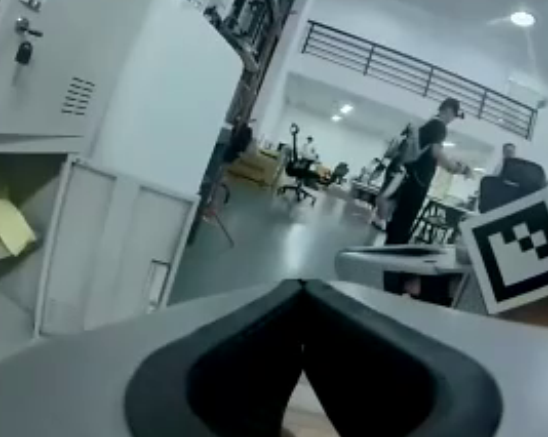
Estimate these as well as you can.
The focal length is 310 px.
Is the spot at pixel 276,245 nearer to the camera than the spot at pixel 493,134, or the other way round? Reply in plain English.
The spot at pixel 276,245, it seems.

Can you tell me which is farther away, the spot at pixel 380,37 or the spot at pixel 191,253? Reply in plain English.
It's the spot at pixel 380,37.

Give me the direct distance from the spot at pixel 191,253 to the spot at pixel 380,37. In cm, please. Reply in plain English.
Estimated: 523 cm.

Who is nearer to the camera, the spot at pixel 304,177 or the spot at pixel 130,179? Reply in plain English.
The spot at pixel 130,179, I think.

what is distance of the spot at pixel 165,142 to the camera
In cm, please. Reply in plain English.
The camera is 73 cm from the spot at pixel 165,142.

distance from the spot at pixel 493,134 to the spot at pixel 165,142 in cm? Reply in plain English.
About 644 cm.

